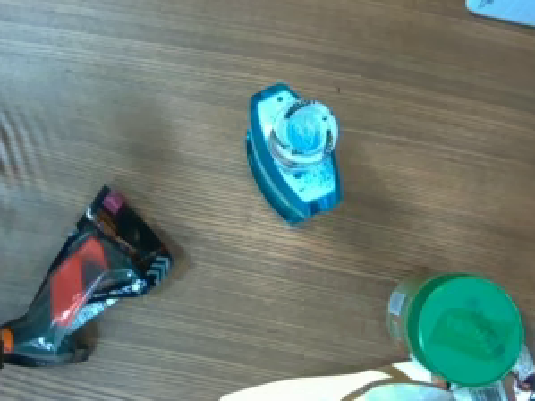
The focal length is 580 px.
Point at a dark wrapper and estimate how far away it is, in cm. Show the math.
Position in the image: (110, 265)
Endpoints: (37, 366), (142, 219)
Span in the image = sqrt((142 - 37)^2 + (366 - 219)^2) = 181 px
Real span ≈ 11.8 cm
Depth = focal length * real span / span in the image = 580 * 11.8 / 181 = 37.8 cm
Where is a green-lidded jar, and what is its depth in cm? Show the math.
Position in the image: (451, 312)
Endpoints: (456, 274), (456, 383)
Span in the image = 383 - 274 = 109 px
Real span ≈ 6.5 cm
Depth = focal length * real span / span in the image = 580 * 6.5 / 109 = 34.6 cm
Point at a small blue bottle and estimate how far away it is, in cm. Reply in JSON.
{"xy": [294, 126], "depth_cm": 27.4}
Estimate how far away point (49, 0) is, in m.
0.46
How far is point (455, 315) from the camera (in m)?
0.35
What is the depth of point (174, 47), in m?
0.46
